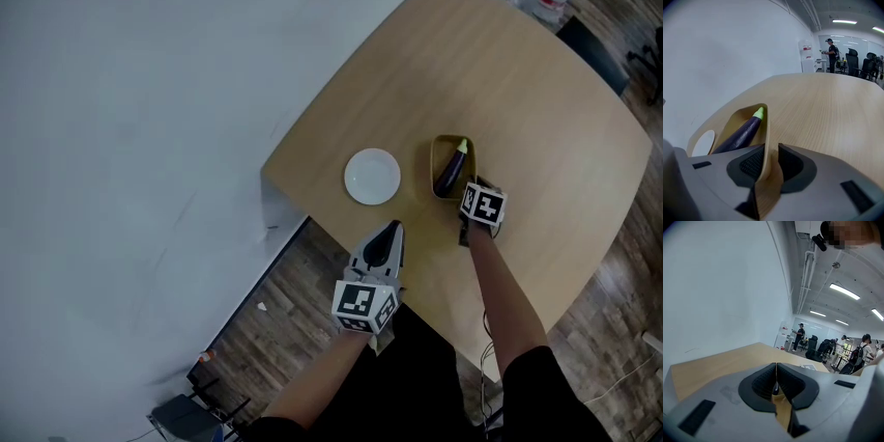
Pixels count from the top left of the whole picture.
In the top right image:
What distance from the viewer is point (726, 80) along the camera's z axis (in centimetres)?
39.3

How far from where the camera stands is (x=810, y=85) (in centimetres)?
27.2

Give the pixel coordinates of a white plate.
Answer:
(704, 142)

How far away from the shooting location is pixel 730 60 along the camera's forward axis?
366 millimetres

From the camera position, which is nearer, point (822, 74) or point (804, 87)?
point (804, 87)

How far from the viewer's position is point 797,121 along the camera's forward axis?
14.7cm

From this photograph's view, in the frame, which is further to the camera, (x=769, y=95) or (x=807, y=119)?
(x=769, y=95)

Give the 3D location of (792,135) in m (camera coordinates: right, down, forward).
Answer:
(0.038, 0.051, 0.123)

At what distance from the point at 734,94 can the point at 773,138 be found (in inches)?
19.39

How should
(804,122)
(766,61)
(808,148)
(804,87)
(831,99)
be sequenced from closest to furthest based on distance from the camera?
(808,148) < (804,122) < (831,99) < (804,87) < (766,61)

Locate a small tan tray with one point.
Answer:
(766, 125)

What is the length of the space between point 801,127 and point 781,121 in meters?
0.05

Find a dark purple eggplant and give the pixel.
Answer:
(741, 131)

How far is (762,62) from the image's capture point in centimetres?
57.7

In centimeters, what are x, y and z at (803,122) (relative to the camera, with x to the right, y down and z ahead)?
(6.8, 2.7, 13.8)

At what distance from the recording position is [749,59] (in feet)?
1.54

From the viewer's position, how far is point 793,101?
209 millimetres

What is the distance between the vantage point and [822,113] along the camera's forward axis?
0.458ft

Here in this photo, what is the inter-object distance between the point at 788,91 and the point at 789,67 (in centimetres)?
92.5

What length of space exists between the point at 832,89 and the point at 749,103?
1.208ft
